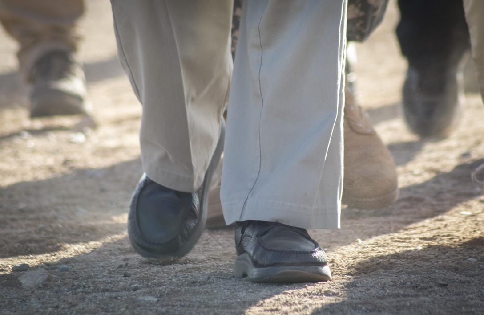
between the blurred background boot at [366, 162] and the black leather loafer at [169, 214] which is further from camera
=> The blurred background boot
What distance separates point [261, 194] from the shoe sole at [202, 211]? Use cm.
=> 16.0 cm
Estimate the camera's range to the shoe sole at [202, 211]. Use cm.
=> 95.8 cm
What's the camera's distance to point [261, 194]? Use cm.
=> 82.1 cm
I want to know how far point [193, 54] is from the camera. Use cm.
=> 92.1 cm
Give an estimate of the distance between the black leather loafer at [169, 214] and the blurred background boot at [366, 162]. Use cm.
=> 31.7 cm
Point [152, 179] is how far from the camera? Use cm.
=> 93.8 cm
